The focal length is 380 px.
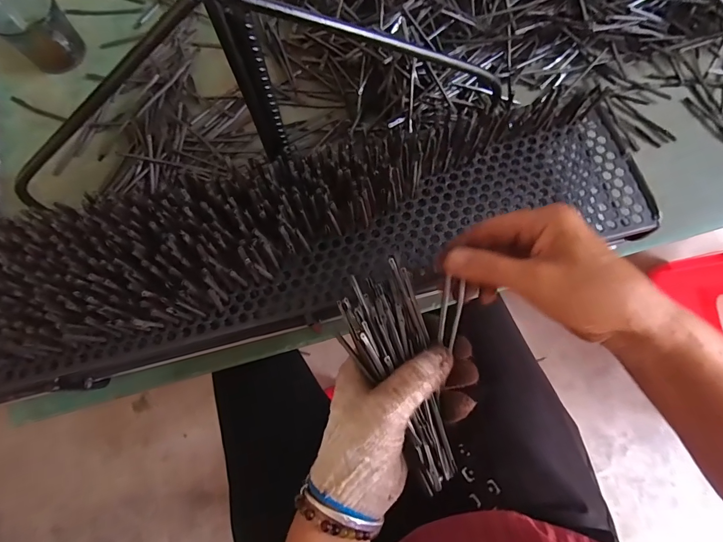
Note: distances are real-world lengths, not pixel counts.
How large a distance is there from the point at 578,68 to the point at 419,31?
201mm

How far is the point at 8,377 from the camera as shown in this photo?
0.302 m

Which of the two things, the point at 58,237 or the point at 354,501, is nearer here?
the point at 354,501

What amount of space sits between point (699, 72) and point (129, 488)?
1266 mm

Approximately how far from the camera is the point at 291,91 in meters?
0.445

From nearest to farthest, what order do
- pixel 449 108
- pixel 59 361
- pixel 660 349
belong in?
1. pixel 660 349
2. pixel 59 361
3. pixel 449 108

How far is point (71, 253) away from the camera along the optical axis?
0.278 meters

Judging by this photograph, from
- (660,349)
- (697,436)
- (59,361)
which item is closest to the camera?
(660,349)

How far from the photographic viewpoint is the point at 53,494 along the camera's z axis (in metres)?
0.851

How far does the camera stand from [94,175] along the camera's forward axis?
420 mm

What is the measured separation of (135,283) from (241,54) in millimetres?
177

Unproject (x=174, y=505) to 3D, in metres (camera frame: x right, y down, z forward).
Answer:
(-0.447, 0.558, 0.904)

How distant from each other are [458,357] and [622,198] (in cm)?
20.6

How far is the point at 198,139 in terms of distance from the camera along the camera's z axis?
420 millimetres

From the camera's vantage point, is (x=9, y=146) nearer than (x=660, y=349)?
No

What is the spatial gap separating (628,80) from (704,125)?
0.102 metres

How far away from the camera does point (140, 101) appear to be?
0.435 meters

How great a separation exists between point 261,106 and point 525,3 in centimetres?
39.1

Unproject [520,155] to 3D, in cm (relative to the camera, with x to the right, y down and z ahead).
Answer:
(14.4, -10.6, 34.8)

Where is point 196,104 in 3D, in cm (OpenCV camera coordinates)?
(-19.7, -19.9, 43.9)

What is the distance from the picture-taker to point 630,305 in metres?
0.219

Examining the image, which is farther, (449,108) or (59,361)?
(449,108)

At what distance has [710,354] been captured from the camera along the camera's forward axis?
222 mm
